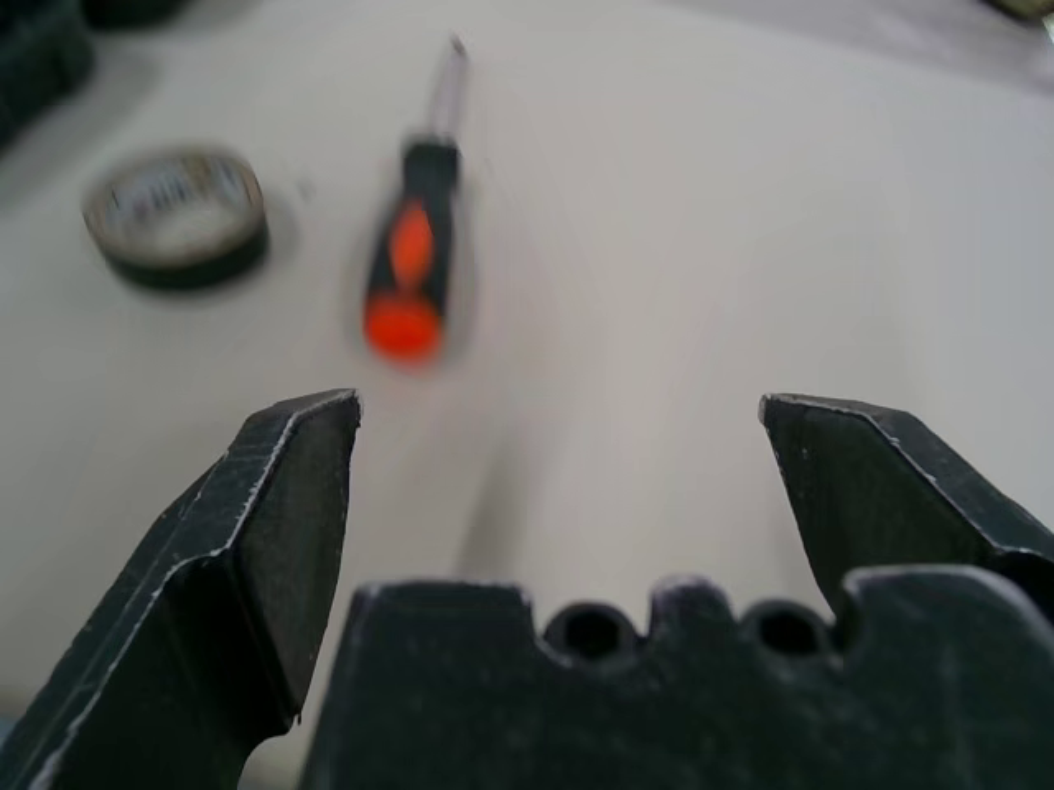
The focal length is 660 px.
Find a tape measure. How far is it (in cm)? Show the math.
Location: (177, 221)
Opposite edges: (95, 241), (261, 200)
Span in the image = sqrt((261 - 95)**2 + (241 - 200)**2) = 171 px
Actual span ~ 4.8 cm
Distance = focal length * actual span / span in the image = 660 * 4.8 / 171 = 18.5 cm
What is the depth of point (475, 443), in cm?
17.3
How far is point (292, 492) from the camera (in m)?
0.071
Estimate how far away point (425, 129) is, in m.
0.249
